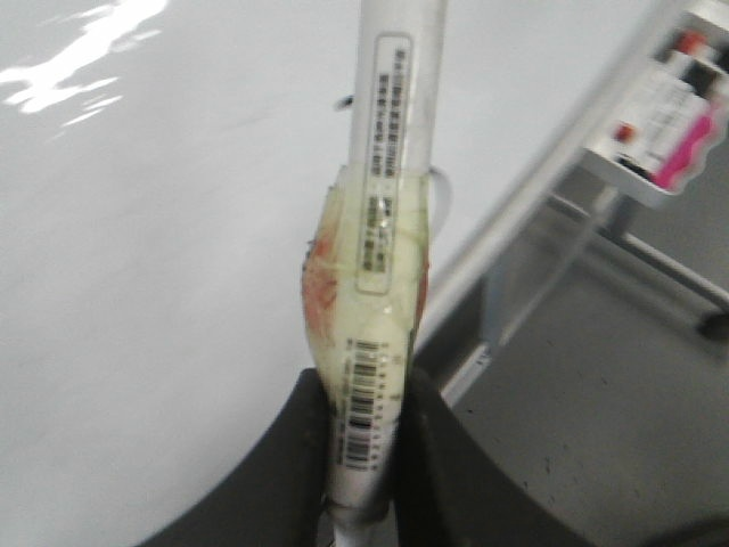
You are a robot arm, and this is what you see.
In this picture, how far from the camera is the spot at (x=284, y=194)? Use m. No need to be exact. 0.22 m
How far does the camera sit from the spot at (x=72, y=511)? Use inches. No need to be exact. 8 in
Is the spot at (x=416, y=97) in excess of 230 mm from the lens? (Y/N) N
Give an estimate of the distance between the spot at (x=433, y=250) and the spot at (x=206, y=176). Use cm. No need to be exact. 12 cm
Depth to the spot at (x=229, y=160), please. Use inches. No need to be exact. 8 in
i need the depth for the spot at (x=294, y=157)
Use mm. 224 mm
